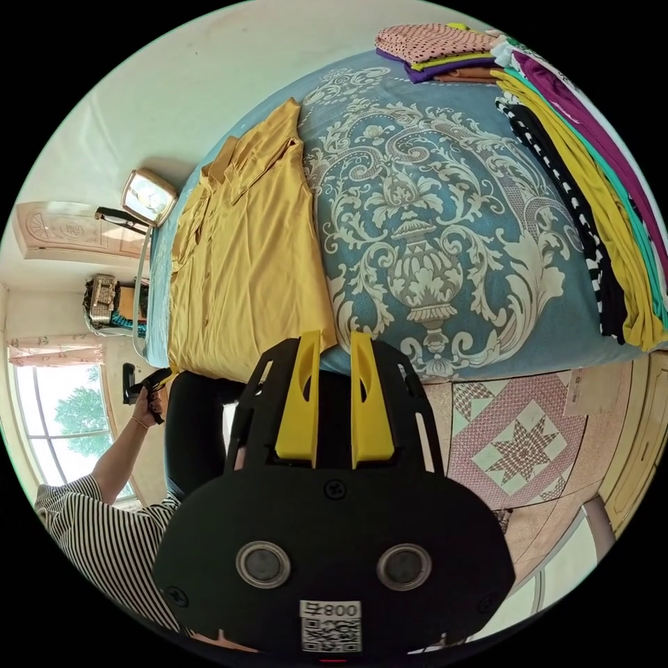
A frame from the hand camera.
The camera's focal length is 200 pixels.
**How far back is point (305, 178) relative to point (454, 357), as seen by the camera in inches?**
The distance from the camera to point (305, 178) exceeds that to point (454, 357) by 3.5 inches.

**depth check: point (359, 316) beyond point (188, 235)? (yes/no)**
no

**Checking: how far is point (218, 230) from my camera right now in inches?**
Point (218, 230) appears at a camera distance of 14.9 inches.

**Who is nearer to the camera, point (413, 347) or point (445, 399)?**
Comparing point (413, 347) with point (445, 399), the nearer to the camera is point (413, 347).

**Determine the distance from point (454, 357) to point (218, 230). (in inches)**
Point (454, 357) and point (218, 230) are 20.8 inches apart.

